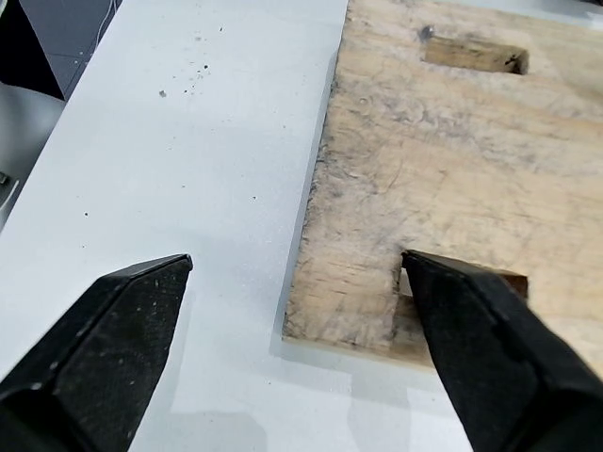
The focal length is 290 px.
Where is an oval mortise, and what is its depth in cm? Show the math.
Location: (488, 56)
Opposite edges: (425, 48), (527, 62)
Size in pixels = √((527 − 425)² + (62 − 48)²) = 103 px
Real size ≈ 4.5 cm
Distance from the camera = focal length × real size ÷ size in pixels = 290 × 4.5 ÷ 103 = 12.7 cm
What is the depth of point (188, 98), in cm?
14.8
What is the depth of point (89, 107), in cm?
14.9
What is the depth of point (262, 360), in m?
0.108
